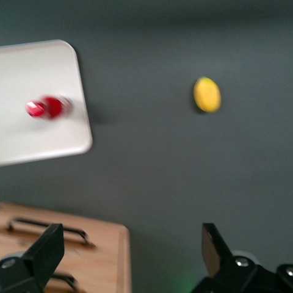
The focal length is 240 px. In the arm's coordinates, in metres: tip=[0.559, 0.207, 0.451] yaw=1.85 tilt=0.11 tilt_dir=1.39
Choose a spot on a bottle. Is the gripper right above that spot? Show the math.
Bottle: pixel (48, 108)
Going straight down, the gripper lands at: (124, 137)
Error right in the picture: about -0.135 m
Error up in the picture: about 0.078 m
Picture right, in the arm's axes = (cos(yaw), sin(yaw)) = (cos(1.85), sin(1.85)) = (-0.276, 0.961)
Picture up, in the arm's axes = (-sin(yaw), cos(yaw)) = (-0.961, -0.276)
Move = error right * picture right + error up * picture up = -0.135 * (-0.276, 0.961) + 0.078 * (-0.961, -0.276) = (-0.038, -0.151) m
Goal = tip + move = (0.559, 0.207) + (-0.038, -0.151) = (0.521, 0.056) m
Length of the move = sqrt((-0.038)^2 + (-0.151)^2) = 0.156 m
Lined up (within 0.02 m)? 0.156 >= 0.02, so no
